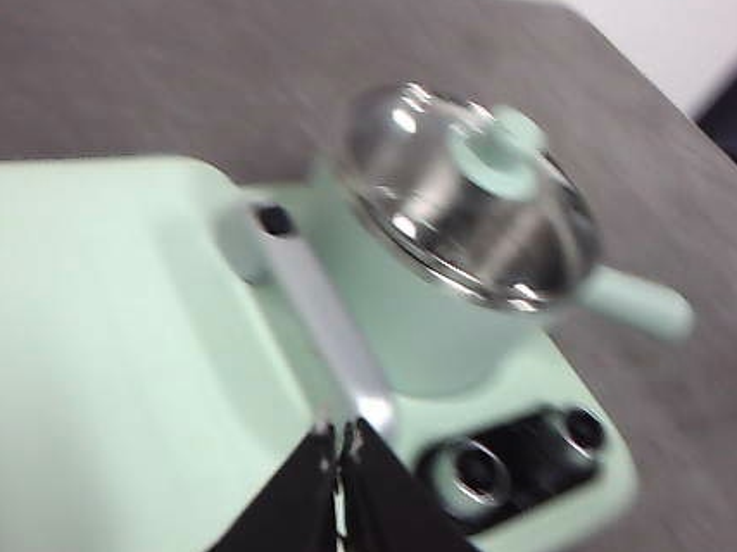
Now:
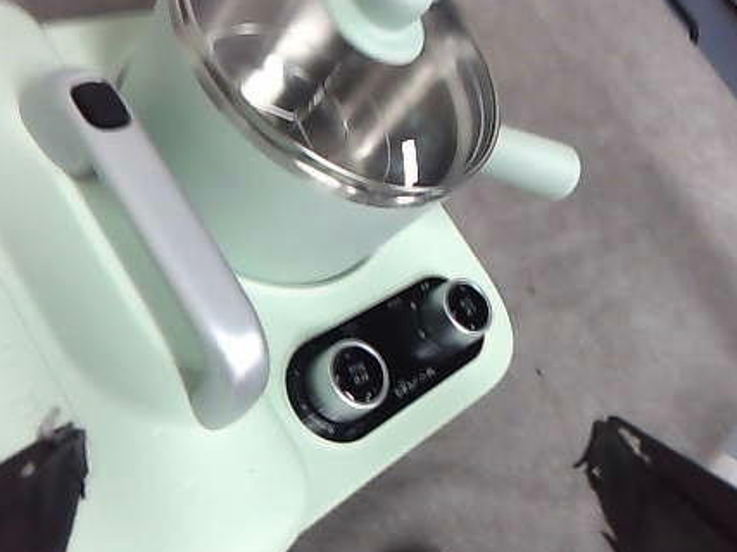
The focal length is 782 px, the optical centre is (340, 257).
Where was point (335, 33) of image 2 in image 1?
[460, 181]
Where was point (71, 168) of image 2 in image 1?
[249, 274]
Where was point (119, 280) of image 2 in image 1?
[279, 360]
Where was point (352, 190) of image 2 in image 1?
[472, 295]
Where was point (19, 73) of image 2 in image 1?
[213, 210]
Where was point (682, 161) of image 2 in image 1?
out of view
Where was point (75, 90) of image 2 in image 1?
[256, 210]
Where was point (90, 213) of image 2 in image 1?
[259, 309]
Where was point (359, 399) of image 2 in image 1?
[481, 494]
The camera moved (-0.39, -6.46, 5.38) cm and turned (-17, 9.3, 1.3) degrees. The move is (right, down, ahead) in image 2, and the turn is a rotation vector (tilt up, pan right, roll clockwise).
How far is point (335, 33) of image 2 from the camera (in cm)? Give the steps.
Match in image 1: (460, 181)
Lens distortion: small
Corrected for the turn = (460, 181) rotated by (17, -9.3, -1.3) degrees = (331, -67)
Disparity in y = -67 − 33 = -100 px
Pixels from centre = -67 − 257 = -324 px
Depth = (focal length × move down − pixels from centre × move ahead) / disparity = (782 × (-6.46) − (-324) × 5.38) / (-100) = (-5051.72 − (-1743.12)) / (-100) = -3308.6 / (-100) = 33.1 cm
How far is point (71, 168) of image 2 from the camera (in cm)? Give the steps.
Match in image 1: (249, 274)
Lens distortion: small
Corrected for the turn = (249, 274) rotated by (17, -9.3, -1.3) degrees = (107, 36)
Disparity in y = 36 − 168 = -132 px
Pixels from centre = 36 − 257 = -221 px
Depth = (focal length × move down − pixels from centre × move ahead) / disparity = (782 × (-6.46) − (-221) × 5.38) / (-132) = (-5051.72 − (-1188.98)) / (-132) = -3862.74 / (-132) = 29.3 cm
